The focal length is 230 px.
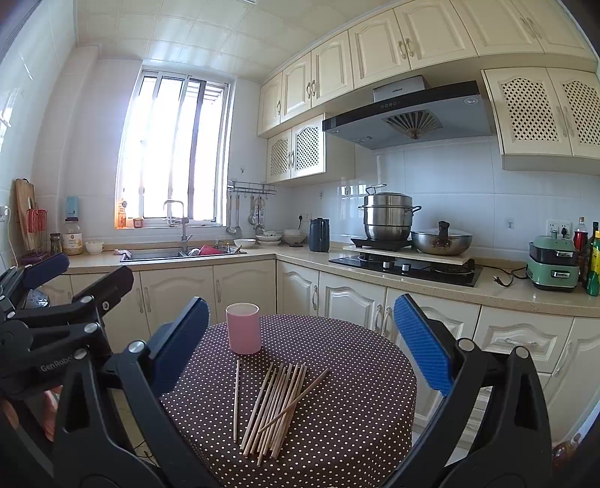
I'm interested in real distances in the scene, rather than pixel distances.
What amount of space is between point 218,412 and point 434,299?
75.3 cm

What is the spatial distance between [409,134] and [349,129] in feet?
1.109

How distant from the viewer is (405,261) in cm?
98.4

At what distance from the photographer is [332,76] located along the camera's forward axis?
1214 millimetres

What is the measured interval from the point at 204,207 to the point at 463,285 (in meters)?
1.840

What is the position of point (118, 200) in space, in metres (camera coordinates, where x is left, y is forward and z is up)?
(1.312, 1.274, 0.235)

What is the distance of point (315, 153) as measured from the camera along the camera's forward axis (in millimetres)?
1538

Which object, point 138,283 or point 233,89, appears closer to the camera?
point 138,283

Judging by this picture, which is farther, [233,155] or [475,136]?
[233,155]

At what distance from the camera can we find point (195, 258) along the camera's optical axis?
1.170 meters

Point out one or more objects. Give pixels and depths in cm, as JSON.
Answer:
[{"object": "round table", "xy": [356, 360], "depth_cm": 46.4}, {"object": "pink cup", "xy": [243, 329], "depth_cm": 48.2}]

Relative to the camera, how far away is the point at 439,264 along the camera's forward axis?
894 millimetres

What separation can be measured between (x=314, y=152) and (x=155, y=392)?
161.8cm

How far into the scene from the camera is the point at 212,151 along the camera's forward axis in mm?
1806

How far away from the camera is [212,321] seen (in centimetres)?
120.9

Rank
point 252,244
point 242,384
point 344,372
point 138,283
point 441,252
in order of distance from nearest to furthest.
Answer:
point 242,384 < point 344,372 < point 441,252 < point 138,283 < point 252,244

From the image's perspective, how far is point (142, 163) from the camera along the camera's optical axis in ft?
4.637

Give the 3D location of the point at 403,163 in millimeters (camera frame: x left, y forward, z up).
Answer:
(-664, 1351, 450)
